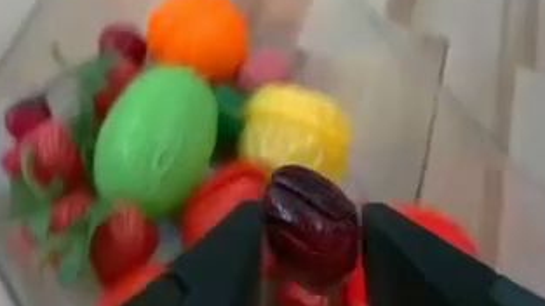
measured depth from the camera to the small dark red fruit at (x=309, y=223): 111 mm.
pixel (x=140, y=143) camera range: 230 mm.
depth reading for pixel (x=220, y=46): 275 mm.
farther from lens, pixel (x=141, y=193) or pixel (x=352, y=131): Pixel (x=352, y=131).
